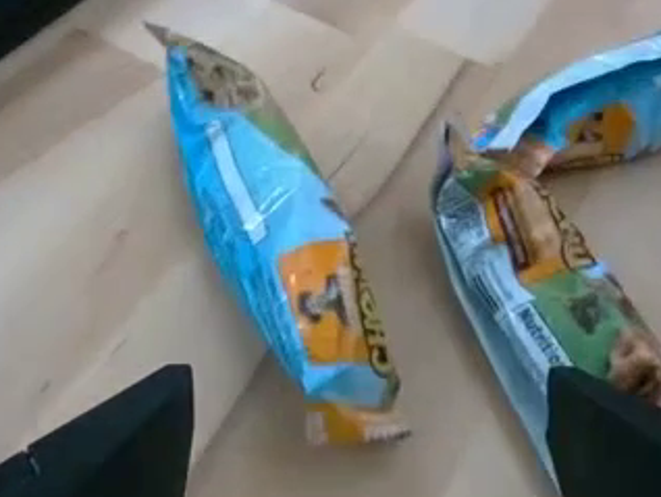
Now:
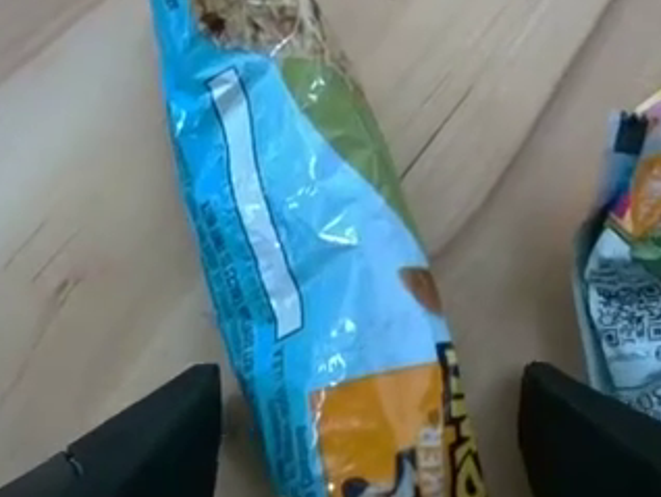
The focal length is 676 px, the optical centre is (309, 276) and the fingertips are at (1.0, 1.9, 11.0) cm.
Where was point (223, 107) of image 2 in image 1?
[212, 138]
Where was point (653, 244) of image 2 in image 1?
[467, 170]
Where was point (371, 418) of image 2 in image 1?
[309, 263]
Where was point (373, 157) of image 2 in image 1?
[303, 152]
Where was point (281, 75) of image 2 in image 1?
[247, 119]
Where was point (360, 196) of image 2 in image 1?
[296, 167]
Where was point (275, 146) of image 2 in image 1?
[245, 152]
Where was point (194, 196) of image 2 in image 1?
[195, 186]
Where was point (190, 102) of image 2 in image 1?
[192, 138]
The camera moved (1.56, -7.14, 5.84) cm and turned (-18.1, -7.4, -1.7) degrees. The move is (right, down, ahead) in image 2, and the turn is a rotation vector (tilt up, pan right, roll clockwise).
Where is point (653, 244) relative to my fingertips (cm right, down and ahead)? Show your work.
Same point in image 1: (467, 170)
Lens distortion: small
Corrected for the turn = (467, 170) rotated by (18.1, 7.4, 1.7) degrees = (594, -72)
Parallax in y = -72 - 244 = -316 px
Pixels from centre = -72 - 276 = -348 px
Depth = (focal length × move down - pixels from centre × move ahead) / parallax = (676 × (-7.14) - (-348) × 5.84) / (-316) = (-4826.64 - (-2032.32)) / (-316) = -2794.32 / (-316) = 8.8 cm
Right of the camera = (x - centre x) × depth / focal length = (653 - 309) × 8.8 / 676 = 4.5 cm
Down from the camera = (y - centre y) × depth / focal length = (244 - 276) × 8.8 / 676 = -0.4 cm
From the fingertips = (right, down, depth) - fingertips = (4.5, -0.4, 8.8) - (1.0, 1.9, 11.0) = (3.5, -2.3, -2.2) cm
Would closing now pinch that exact spot? no
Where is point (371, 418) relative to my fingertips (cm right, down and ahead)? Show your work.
Same point in image 1: (309, 263)
Lens distortion: small
Corrected for the turn = (309, 263) rotated by (18.1, 7.4, 1.7) degrees = (404, 41)
Parallax in y = 41 - 418 = -377 px
Pixels from centre = 41 - 276 = -235 px
Depth = (focal length × move down - pixels from centre × move ahead) / parallax = (676 × (-7.14) - (-235) × 5.84) / (-377) = (-4826.64 - (-1372.4)) / (-377) = -3454.24 / (-377) = 9.2 cm
Right of the camera = (x - centre x) × depth / focal length = (371 - 309) × 9.2 / 676 = 0.8 cm
Down from the camera = (y - centre y) × depth / focal length = (418 - 276) × 9.2 / 676 = 1.9 cm
From the fingertips = (right, down, depth) - fingertips = (0.8, 1.9, 9.2) - (1.0, 1.9, 11.0) = (-0.2, 0.0, -1.8) cm
Would closing now pinch that exact spot? yes
